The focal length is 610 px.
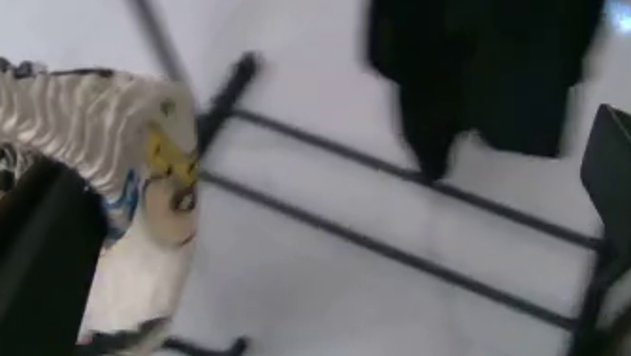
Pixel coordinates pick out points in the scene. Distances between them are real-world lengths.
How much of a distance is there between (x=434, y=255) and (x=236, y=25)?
0.629 m

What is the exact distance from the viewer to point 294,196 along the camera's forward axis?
1084 mm

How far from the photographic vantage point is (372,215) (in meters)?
1.058

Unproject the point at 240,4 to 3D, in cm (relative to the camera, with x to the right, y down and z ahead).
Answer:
(-16.1, -37.5, 129.1)

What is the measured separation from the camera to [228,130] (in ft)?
3.782

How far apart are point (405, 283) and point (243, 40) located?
59.9 cm

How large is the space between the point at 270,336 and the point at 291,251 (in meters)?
0.143

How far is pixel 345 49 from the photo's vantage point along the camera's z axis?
3.983 ft

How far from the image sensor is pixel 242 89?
1.175 metres

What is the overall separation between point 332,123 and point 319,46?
18.5 centimetres

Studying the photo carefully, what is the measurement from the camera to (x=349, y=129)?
3.724 feet

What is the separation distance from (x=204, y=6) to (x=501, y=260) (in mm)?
798

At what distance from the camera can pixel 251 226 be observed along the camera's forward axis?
3.494 feet

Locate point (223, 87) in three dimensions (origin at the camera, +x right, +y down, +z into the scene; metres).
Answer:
(-0.176, -0.175, 1.163)

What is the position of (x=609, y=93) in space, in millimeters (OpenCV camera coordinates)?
(548, -159, 1120)

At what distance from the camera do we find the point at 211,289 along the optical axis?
102.2 centimetres

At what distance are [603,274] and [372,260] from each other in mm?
361

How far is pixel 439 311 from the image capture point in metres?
0.979

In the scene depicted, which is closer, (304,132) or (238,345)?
(238,345)
